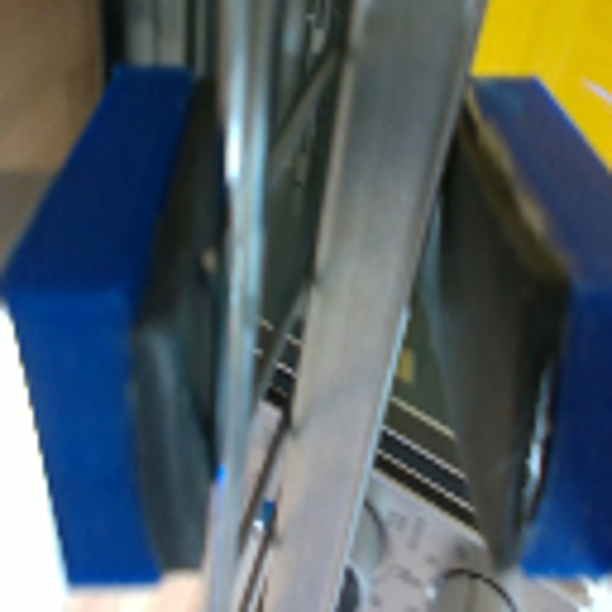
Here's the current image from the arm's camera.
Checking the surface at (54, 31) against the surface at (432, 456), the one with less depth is the surface at (54, 31).
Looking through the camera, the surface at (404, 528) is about 9.6 inches away.
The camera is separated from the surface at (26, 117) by 7.3 inches.
